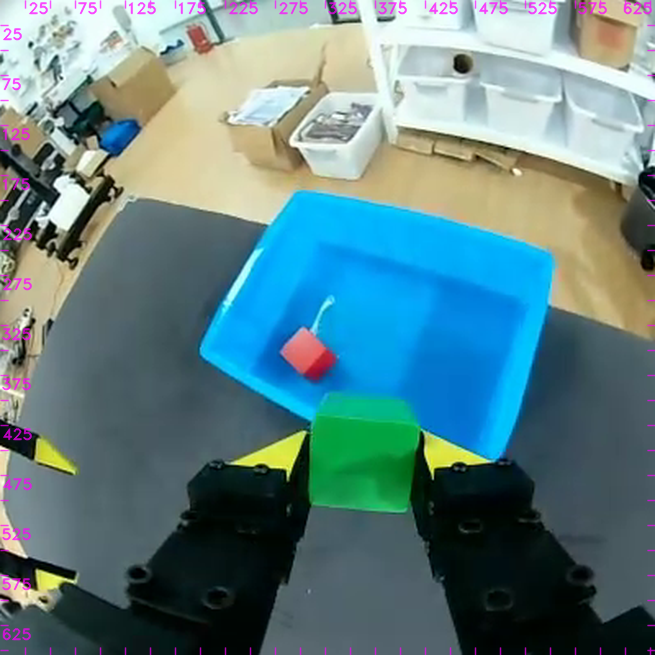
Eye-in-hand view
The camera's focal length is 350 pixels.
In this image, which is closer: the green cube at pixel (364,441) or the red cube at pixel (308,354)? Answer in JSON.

{"result": "green cube"}

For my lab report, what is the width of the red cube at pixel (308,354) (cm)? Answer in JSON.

{"result_cm": 4.0}

